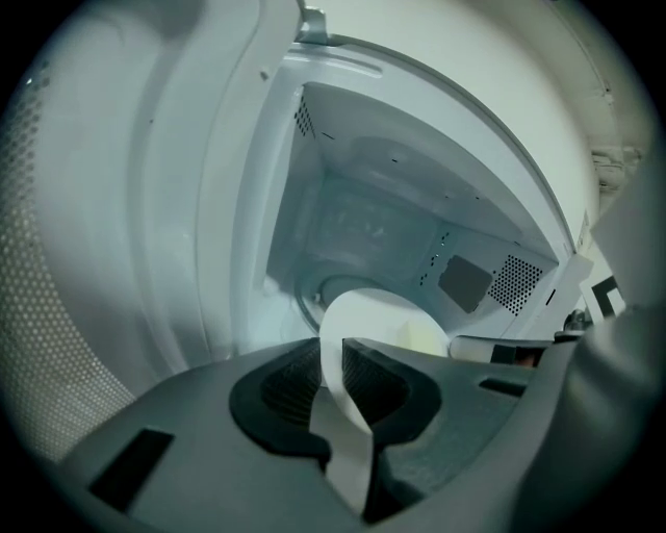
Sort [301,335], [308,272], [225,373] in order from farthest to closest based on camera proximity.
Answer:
[308,272] → [301,335] → [225,373]

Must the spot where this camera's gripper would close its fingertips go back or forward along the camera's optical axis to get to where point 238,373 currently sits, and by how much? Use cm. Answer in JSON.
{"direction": "back", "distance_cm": 5.7}

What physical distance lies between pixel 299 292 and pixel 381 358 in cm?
14.9

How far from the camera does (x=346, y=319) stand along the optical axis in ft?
0.45

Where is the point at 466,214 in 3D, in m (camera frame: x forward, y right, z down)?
(0.207, 0.222, -0.082)

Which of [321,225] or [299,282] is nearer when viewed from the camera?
[299,282]

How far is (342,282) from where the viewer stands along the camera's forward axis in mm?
273

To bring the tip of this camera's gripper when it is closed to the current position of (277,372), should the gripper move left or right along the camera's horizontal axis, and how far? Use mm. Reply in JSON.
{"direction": "left", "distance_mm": 32}

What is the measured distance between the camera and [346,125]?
81mm

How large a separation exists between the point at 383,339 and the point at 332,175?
0.28m

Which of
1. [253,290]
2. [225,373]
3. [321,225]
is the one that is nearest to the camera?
[225,373]

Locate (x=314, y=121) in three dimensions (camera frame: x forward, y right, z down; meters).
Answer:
(0.081, -0.011, -0.094)

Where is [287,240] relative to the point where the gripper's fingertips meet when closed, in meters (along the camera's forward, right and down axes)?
(0.135, -0.079, -0.091)

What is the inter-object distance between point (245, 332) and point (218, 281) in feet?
0.19

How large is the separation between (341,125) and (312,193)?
19.3 cm

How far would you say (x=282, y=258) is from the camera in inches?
8.60

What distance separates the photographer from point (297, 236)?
28.5cm

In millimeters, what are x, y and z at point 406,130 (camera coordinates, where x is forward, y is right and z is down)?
(63, 39, -70)

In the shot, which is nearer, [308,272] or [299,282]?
[299,282]

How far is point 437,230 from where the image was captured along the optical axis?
12.48 inches

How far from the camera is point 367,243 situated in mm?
346

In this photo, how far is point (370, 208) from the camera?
31.6 centimetres

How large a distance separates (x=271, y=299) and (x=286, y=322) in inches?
1.22

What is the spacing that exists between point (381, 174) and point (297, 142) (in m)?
0.19

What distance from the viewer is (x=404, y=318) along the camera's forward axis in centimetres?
15.4

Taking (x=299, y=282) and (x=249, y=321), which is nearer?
(x=249, y=321)

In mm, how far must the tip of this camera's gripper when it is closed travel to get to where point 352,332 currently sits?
27
